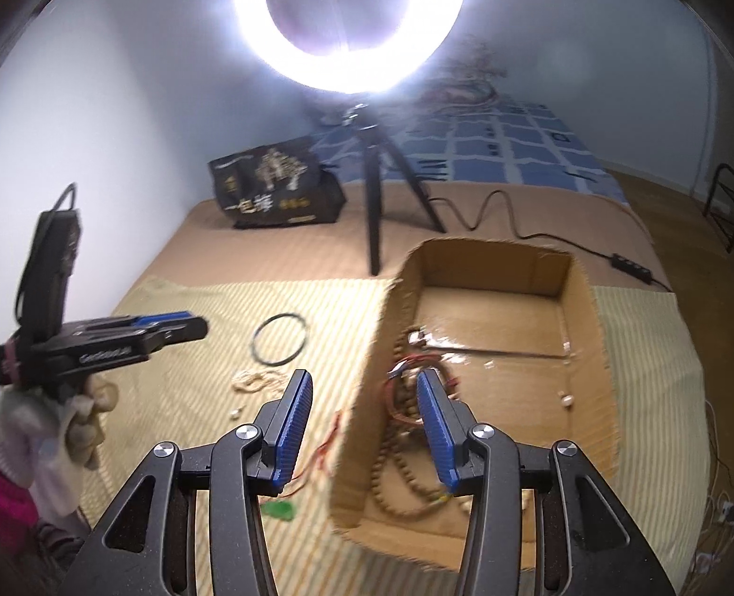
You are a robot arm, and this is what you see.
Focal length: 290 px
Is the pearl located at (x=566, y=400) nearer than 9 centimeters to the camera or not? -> No.
